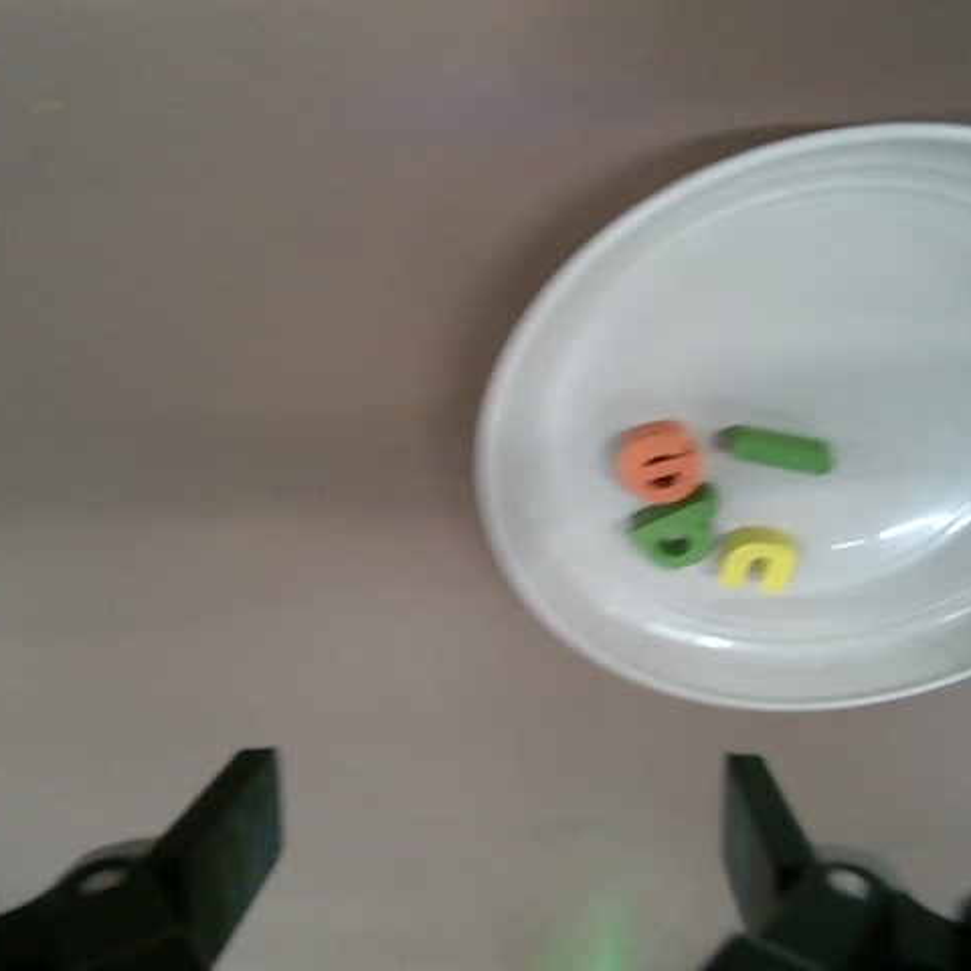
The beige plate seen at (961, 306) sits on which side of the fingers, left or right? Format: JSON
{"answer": "right"}
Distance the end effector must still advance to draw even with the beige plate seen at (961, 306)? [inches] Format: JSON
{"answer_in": 2.2}
